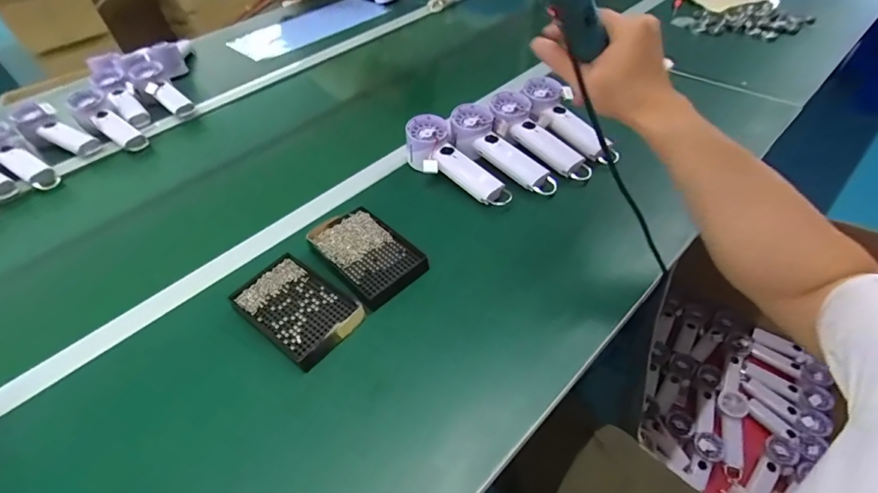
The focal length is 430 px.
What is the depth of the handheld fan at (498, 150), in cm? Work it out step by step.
Opposite edges: (459, 105), (549, 195)
True size ≈ 18.7 cm
Size in pixels = √((549 - 459)² + (195 - 105)²) = 127 px
Depth = focal length · true size / size in pixels = 430 · 18.7 / 127 = 63.3 cm
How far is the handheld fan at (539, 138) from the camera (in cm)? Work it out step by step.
Opposite edges: (497, 92), (583, 181)
True size ≈ 18.6 cm
Size in pixels = √((583 - 497)² + (181 - 92)²) = 124 px
Depth = focal length · true size / size in pixels = 430 · 18.6 / 124 = 64.5 cm
